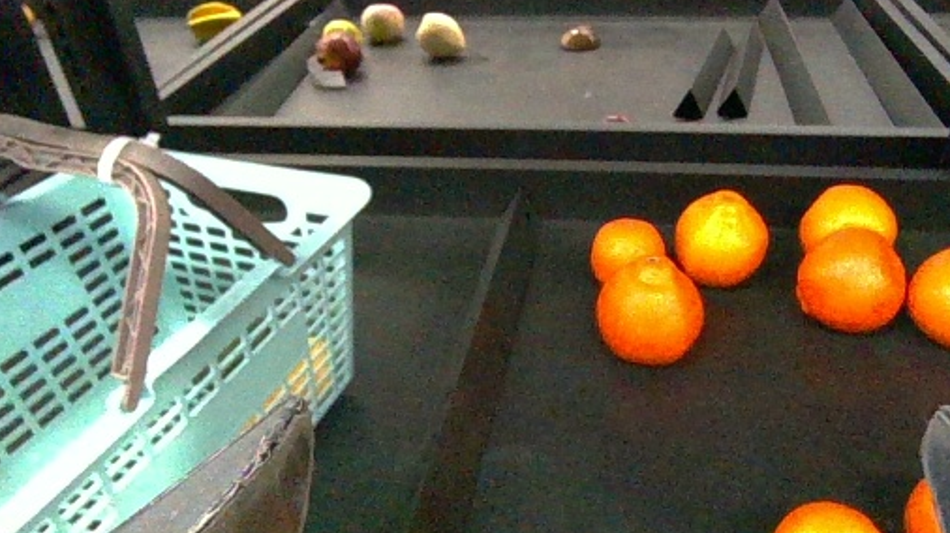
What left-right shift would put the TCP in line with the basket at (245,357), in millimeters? Left 213 mm.
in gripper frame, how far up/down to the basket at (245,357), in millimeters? Down 229 mm.
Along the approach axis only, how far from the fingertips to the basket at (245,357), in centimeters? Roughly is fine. Approx. 31 cm.
